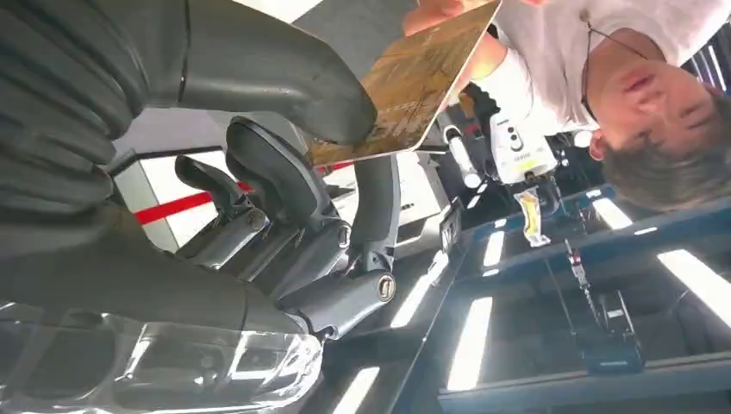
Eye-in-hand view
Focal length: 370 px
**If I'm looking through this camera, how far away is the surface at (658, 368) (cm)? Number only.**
185.4

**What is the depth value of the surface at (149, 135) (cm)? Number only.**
279.5

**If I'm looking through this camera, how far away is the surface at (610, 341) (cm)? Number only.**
183.8

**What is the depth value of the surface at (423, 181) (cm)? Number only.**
626.8

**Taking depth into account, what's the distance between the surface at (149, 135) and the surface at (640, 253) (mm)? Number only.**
4617

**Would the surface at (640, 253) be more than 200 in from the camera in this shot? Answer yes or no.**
no

